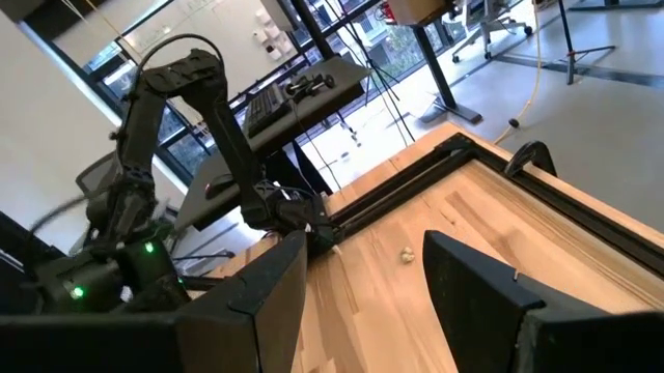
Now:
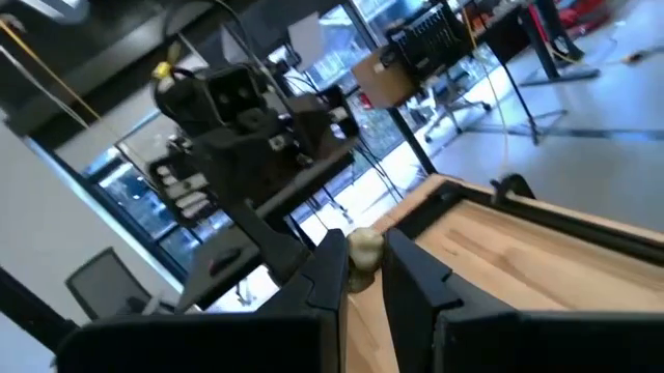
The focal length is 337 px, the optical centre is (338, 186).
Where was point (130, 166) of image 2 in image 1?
[132, 65]
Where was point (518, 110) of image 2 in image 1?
[559, 40]
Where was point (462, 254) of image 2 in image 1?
[460, 224]
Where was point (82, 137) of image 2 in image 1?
[79, 29]
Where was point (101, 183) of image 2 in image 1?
[105, 81]
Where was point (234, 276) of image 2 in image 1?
[230, 202]
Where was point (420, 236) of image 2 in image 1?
[420, 194]
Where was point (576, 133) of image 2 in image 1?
[618, 76]
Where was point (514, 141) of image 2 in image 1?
[546, 78]
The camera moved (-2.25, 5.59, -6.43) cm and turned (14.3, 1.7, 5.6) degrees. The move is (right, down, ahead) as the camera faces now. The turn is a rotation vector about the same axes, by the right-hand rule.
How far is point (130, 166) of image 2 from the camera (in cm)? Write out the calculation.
In image 1: (132, 65)
Lens distortion: small
With the camera's turn undone = (132, 65) rotated by (-14.3, -1.7, -5.6) degrees = (122, 172)
Disparity in x = 122 - 130 = -8 px, too small to triangulate
Depth by eye ≈ 323.9 cm
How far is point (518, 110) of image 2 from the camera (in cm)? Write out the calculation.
In image 1: (559, 40)
Lens distortion: small
With the camera's turn undone = (559, 40) rotated by (-14.3, -1.7, -5.6) degrees = (519, 115)
Disparity in y = 115 - 110 = 5 px, too small to triangulate
Depth by eye ≈ 290.0 cm
